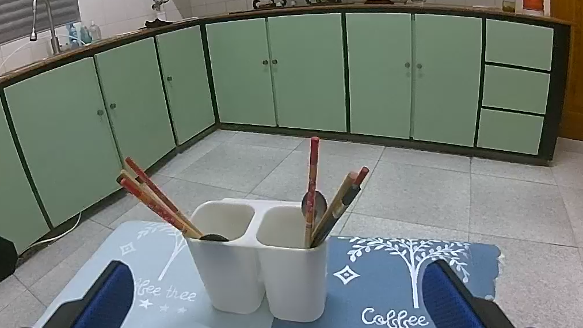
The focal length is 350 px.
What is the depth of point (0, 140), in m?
1.12
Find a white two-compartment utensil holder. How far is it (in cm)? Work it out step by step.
Location: (263, 259)
Edge pixels: (192, 254), (326, 264)
Size in the image = √((326 − 192)² + (264 − 254)²) = 134 px
Real size ≈ 14.1 cm
Distance = focal length × real size ÷ size in the image = 350 × 14.1 ÷ 134 = 36.8 cm
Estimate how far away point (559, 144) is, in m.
1.75
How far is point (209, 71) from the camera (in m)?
2.28
